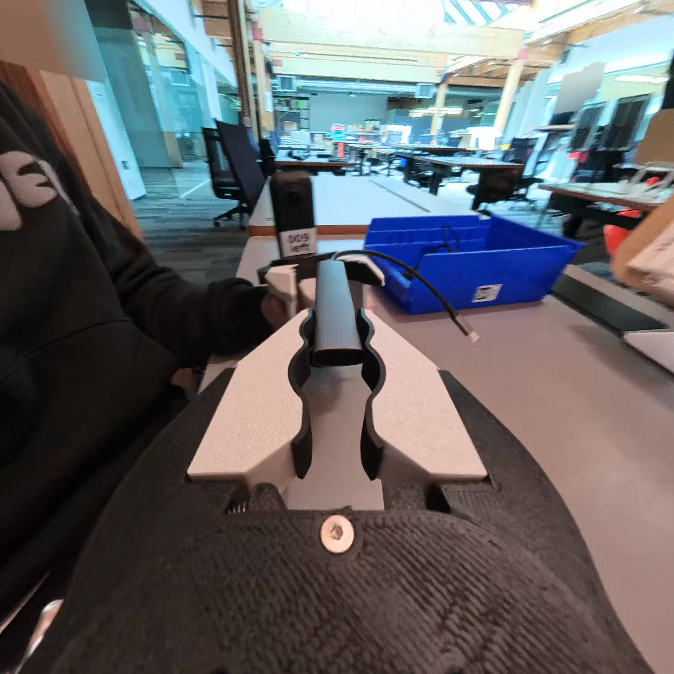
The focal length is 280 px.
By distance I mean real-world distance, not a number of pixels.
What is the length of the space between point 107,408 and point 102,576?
276mm

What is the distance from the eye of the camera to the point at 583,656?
3.8 centimetres

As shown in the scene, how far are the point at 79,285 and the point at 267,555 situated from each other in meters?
0.324

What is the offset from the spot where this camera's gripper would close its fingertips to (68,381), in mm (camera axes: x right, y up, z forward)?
(-230, -52, 89)

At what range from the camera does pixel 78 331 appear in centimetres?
25.6

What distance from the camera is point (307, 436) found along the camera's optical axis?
7.5cm

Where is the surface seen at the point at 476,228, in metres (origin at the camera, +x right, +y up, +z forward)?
(0.298, 0.233, 0.605)

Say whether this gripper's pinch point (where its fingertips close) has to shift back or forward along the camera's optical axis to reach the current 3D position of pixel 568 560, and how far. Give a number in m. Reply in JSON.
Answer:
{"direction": "back", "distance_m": 0.103}

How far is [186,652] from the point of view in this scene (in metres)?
0.038

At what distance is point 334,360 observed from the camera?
11.9cm

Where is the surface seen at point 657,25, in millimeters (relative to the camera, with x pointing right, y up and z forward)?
(4742, 4602, 4182)

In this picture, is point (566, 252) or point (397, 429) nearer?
point (397, 429)

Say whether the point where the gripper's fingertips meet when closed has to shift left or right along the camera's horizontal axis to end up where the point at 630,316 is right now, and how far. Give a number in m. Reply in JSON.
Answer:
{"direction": "right", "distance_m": 0.489}

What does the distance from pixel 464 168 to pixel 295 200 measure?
336.5cm

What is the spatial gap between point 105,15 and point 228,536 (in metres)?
6.185

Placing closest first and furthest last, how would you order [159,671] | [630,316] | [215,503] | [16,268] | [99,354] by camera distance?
1. [159,671]
2. [215,503]
3. [16,268]
4. [99,354]
5. [630,316]

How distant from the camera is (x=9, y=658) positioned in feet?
0.597

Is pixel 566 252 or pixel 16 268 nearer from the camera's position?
pixel 16 268

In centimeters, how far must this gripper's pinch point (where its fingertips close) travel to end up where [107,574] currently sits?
12.4

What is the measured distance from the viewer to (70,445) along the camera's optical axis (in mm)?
234

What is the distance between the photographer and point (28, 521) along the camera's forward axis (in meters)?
0.207

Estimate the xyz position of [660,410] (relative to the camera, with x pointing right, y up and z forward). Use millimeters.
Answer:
(348, -79, 305)

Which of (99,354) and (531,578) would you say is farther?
(99,354)

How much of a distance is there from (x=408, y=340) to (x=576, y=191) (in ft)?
6.673

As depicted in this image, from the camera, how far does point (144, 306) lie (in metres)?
0.343

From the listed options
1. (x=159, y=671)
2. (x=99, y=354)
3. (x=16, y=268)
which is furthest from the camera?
(x=99, y=354)

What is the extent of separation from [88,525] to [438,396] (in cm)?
31.6
